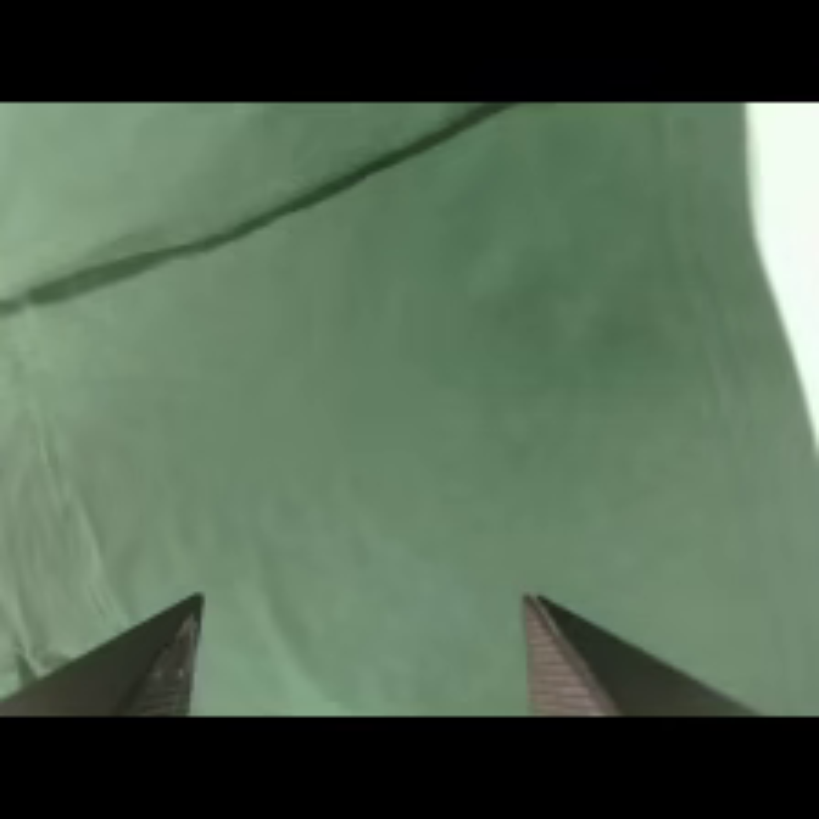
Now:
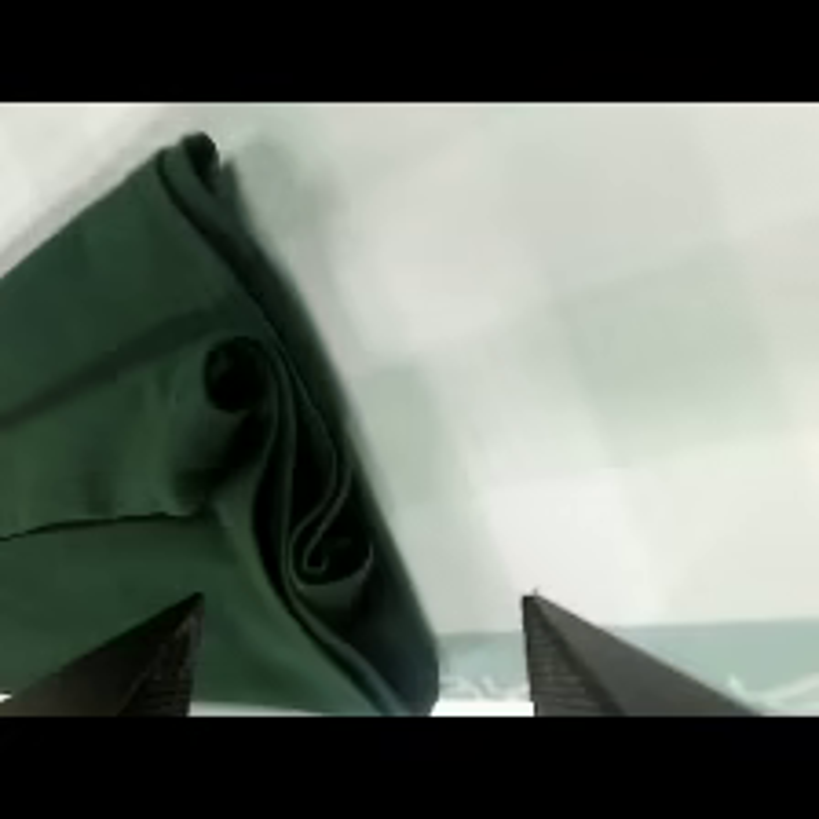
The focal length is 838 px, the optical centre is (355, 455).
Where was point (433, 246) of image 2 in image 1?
out of view
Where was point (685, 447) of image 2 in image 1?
out of view
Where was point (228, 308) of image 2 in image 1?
out of view
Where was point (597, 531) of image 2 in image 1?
out of view
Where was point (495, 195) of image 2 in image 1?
out of view
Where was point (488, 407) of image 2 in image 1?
out of view
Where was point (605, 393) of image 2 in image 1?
out of view
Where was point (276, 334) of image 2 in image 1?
out of view
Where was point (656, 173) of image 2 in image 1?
out of view
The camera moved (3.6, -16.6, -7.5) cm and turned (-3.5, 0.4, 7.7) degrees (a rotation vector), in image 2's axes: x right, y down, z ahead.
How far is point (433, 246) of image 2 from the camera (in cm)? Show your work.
Same point in image 1: out of view, so can't triangulate
Depth by eye ≈ 20.3 cm
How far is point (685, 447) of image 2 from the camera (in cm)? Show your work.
Same point in image 1: out of view, so can't triangulate
Depth by eye ≈ 18.6 cm
